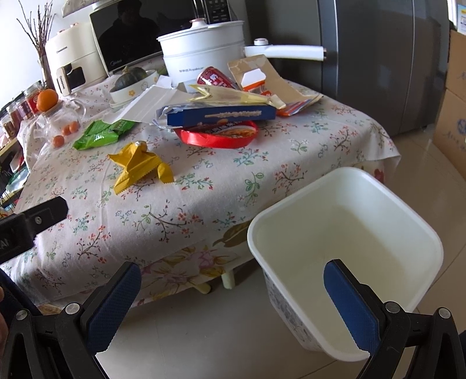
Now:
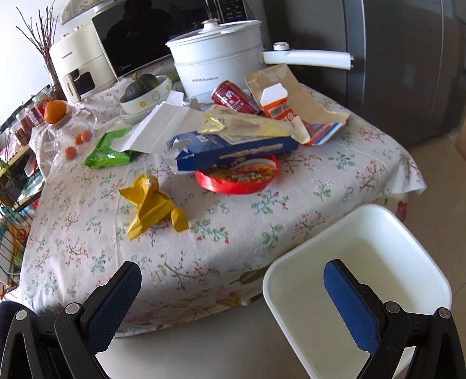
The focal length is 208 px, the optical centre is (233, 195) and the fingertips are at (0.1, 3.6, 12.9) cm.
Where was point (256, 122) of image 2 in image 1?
[237, 93]
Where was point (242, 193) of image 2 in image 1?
[225, 147]
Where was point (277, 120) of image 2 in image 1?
[256, 93]
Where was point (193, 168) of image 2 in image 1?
[181, 124]
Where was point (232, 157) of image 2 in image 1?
[216, 117]
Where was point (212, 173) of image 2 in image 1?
[198, 132]
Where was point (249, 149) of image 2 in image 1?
[231, 112]
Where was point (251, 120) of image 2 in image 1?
[233, 91]
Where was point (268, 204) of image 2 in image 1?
[250, 158]
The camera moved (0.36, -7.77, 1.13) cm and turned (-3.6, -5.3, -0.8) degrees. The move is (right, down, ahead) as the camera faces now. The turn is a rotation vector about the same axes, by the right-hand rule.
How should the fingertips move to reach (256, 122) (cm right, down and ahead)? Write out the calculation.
Match in image 1: (237, 93)
Lens distortion: too large to triangulate
Depth by eye ≈ 28.0 cm
Right of the camera ≈ 3.2 cm
Down from the camera ≈ -10.3 cm
From the fingertips = (right, down, depth) − fingertips = (3.2, -10.3, 28.0) − (0.1, 3.6, 12.9) = (3.1, -13.9, 15.1) cm
Between the fingers? no
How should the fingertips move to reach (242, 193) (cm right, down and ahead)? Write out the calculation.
Match in image 1: (225, 147)
Lens distortion: small
With the camera's turn undone = (225, 147) rotated by (3.6, 5.3, 0.8) degrees = (245, 133)
Disparity in y = 133 − 193 = -60 px
Pixels from centre = 133 − 195 = -62 px
Depth = (focal length × move down − pixels from centre × move ahead) ÷ disparity = (208 × (-7.77) − (-62) × 1.13) ÷ (-60) = (-1616.16 − (-70.06)) ÷ (-60) = -1546.1 ÷ (-60) = 25.8 cm
Right of the camera = (x − centre x) × depth ÷ focal length = (242 − 233) × 25.8 ÷ 208 = 1.1 cm
Down from the camera = (y − centre y) × depth ÷ focal length = (193 − 195) × 25.8 ÷ 208 = -0.2 cm
From the fingertips = (right, down, depth) − fingertips = (1.1, -0.2, 25.8) − (0.1, 3.6, 12.9) = (1.0, -3.8, 12.9) cm
Between the fingers? no
